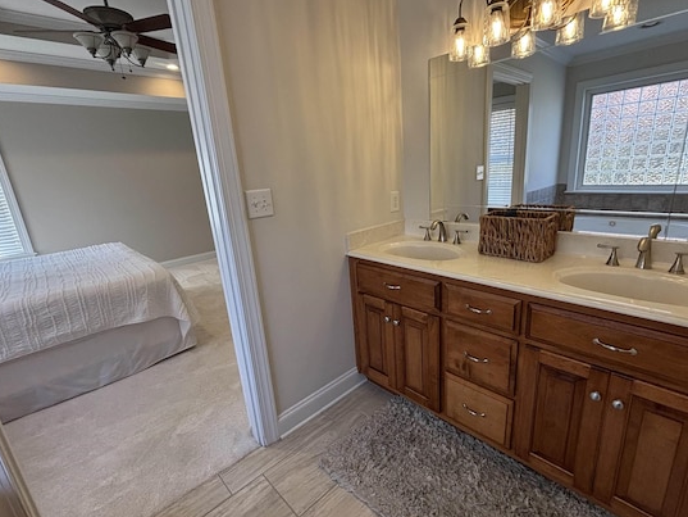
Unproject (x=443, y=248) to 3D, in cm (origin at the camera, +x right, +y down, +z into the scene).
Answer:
(57, -6, 186)

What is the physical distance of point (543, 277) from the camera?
4.10 ft

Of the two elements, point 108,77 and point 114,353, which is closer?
point 114,353

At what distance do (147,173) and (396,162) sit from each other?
4.07 meters

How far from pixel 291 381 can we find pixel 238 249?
787 millimetres

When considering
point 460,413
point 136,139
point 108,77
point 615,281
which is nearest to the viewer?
point 615,281

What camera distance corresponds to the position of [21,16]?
2.70 m

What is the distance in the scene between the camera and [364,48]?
178 centimetres

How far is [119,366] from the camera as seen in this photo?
242 cm

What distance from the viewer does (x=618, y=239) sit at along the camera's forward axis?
4.55ft

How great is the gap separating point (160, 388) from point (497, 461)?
2.10 meters

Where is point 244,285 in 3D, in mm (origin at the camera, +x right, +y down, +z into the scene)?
(-437, 120, 1494)

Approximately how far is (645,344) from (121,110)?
5.56m

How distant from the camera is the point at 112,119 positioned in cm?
438

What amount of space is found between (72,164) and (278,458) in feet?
14.6

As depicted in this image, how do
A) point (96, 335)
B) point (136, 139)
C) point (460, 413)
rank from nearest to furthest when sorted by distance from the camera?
point (460, 413), point (96, 335), point (136, 139)

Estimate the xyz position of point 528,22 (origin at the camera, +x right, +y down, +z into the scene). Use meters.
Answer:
(0.82, -1.04, 1.44)

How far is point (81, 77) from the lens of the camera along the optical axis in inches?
141

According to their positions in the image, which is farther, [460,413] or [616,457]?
[460,413]

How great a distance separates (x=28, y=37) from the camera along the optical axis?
272 cm

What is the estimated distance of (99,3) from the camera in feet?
8.21

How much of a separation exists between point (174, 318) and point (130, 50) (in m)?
1.90

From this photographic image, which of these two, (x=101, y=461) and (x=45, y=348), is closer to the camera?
(x=101, y=461)
